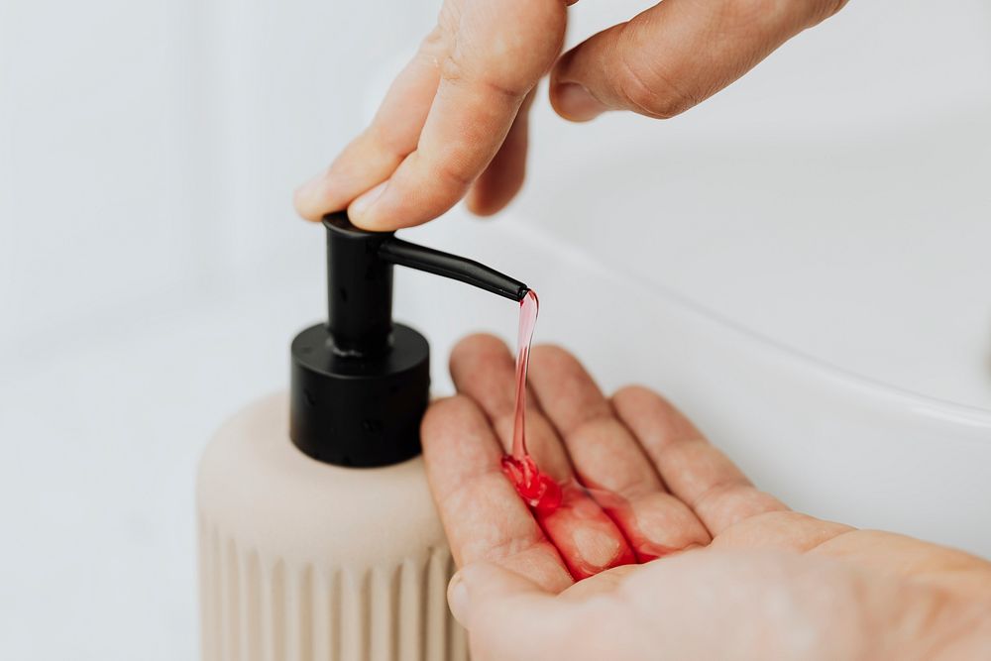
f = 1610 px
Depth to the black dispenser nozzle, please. 38 centimetres
